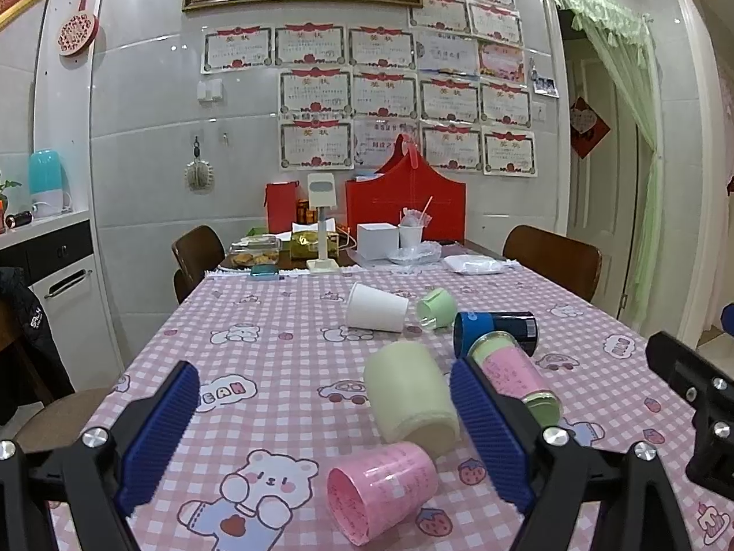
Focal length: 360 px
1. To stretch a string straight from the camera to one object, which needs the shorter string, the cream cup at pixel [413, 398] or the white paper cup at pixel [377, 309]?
the cream cup
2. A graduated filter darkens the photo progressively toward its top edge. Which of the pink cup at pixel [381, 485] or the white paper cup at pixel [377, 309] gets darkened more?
the white paper cup
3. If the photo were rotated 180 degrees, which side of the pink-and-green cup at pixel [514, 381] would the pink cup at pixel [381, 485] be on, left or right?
right
